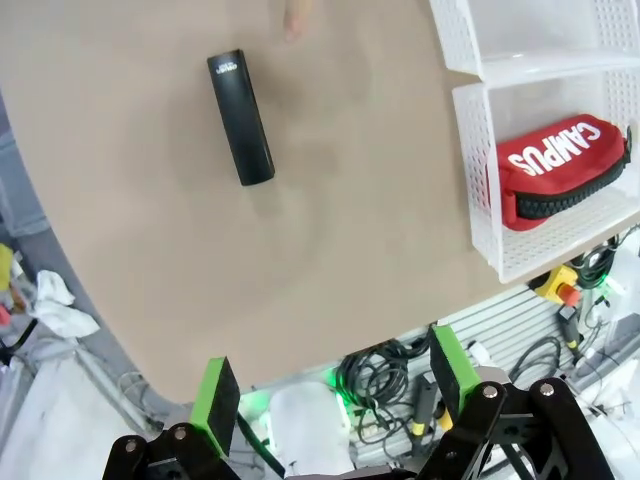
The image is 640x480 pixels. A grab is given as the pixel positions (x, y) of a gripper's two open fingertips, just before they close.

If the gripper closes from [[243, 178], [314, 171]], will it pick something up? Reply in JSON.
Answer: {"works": false, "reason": "off_balance"}

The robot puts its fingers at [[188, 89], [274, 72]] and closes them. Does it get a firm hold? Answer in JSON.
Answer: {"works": true}

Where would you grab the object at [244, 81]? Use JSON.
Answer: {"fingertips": [[212, 123], [269, 106]]}

